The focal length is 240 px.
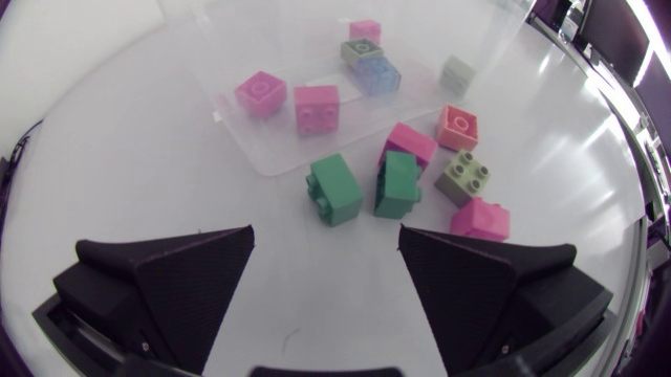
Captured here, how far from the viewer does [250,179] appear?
0.17m

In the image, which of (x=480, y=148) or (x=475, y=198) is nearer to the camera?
(x=475, y=198)

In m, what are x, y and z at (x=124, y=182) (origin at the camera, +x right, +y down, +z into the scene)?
(-0.185, 0.011, 0.160)

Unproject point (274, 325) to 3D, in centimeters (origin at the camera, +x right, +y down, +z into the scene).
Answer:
(-3.0, 9.1, 11.6)

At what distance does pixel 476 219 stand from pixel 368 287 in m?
0.08

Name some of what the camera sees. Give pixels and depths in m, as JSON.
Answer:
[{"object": "olive brick", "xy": [462, 175], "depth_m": 0.146}, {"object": "orange brick", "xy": [457, 125], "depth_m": 0.169}]

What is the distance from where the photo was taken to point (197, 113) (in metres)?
0.20

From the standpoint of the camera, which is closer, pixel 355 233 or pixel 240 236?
pixel 240 236

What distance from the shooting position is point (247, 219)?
0.15 m

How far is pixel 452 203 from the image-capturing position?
156 millimetres

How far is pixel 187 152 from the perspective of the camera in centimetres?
17.7

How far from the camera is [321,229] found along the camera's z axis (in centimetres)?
14.8

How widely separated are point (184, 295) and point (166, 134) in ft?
0.62

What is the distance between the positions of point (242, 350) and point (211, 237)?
0.09 metres

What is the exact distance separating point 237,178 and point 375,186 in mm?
99

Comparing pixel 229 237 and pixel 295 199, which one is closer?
pixel 229 237

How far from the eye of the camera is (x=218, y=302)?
0.222 ft

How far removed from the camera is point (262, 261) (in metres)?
0.14
